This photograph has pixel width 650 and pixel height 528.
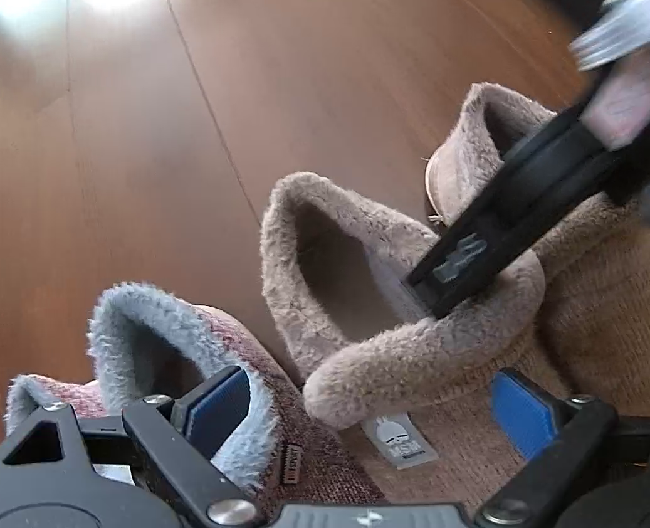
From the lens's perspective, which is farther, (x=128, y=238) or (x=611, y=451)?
(x=128, y=238)

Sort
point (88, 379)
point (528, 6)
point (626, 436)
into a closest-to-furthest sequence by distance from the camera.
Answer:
point (626, 436) → point (88, 379) → point (528, 6)

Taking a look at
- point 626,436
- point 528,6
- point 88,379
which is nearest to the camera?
point 626,436

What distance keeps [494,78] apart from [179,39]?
374mm

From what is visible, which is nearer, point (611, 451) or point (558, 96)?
point (611, 451)

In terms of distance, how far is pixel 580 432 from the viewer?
0.256ft

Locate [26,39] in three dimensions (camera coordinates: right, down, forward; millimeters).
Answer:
(-503, -365, 580)

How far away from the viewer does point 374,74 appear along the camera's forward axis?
45.2 cm

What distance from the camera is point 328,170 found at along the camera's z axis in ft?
1.367

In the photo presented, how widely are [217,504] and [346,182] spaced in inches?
14.37

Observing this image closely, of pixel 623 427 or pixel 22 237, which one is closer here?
pixel 623 427

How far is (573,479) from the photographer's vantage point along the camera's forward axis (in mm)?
64

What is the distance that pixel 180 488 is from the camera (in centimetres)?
6.8

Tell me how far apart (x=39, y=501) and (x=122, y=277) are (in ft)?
1.230

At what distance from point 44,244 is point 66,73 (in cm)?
26.0

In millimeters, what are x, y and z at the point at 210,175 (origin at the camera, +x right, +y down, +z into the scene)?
(-110, -84, 430)

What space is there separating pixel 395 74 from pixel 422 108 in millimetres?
53

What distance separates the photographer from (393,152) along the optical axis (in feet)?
1.364

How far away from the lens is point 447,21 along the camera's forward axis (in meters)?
0.471

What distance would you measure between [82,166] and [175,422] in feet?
1.475

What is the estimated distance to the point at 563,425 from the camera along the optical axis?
3.22 inches

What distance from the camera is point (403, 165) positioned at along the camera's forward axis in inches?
16.13

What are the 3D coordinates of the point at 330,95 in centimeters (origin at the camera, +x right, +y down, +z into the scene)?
(0.3, -17.0, 44.7)
